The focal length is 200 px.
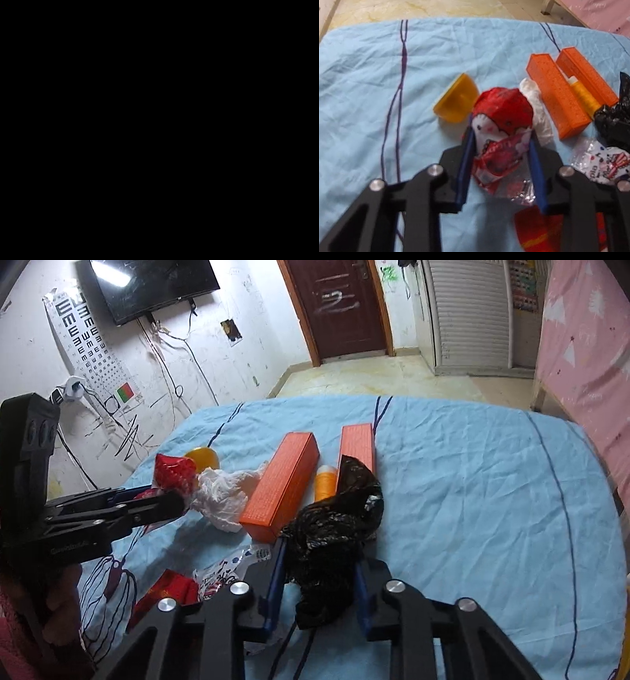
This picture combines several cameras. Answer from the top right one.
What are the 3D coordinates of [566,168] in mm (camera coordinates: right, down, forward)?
(40, 20, 79)

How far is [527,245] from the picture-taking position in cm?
11.5

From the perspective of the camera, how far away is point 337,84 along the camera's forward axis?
16.8 cm

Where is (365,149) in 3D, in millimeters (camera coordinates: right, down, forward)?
(-91, 23, 144)

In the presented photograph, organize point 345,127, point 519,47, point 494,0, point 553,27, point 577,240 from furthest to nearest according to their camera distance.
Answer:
point 494,0 → point 553,27 → point 519,47 → point 345,127 → point 577,240

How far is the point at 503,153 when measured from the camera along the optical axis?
4.02 inches

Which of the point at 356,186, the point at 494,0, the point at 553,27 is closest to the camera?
the point at 356,186

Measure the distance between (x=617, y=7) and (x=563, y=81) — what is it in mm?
1437

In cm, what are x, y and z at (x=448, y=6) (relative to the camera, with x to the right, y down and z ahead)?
(-27.3, -107.5, 153.4)

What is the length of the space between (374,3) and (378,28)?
1896 mm

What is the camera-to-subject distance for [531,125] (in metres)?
0.111

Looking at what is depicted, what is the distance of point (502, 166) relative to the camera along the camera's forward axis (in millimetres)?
104

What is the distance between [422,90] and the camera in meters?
0.178

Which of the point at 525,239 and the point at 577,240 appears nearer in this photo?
the point at 577,240

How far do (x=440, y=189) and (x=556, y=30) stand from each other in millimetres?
279

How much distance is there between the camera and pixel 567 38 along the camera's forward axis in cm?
24.8

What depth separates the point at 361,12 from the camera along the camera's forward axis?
1.415 m

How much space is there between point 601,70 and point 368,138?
0.954 feet

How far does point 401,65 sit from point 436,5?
171.5 centimetres

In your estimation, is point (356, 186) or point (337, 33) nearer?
point (356, 186)

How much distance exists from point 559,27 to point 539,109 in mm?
196

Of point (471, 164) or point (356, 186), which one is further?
point (356, 186)

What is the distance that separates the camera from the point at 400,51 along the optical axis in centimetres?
19.8
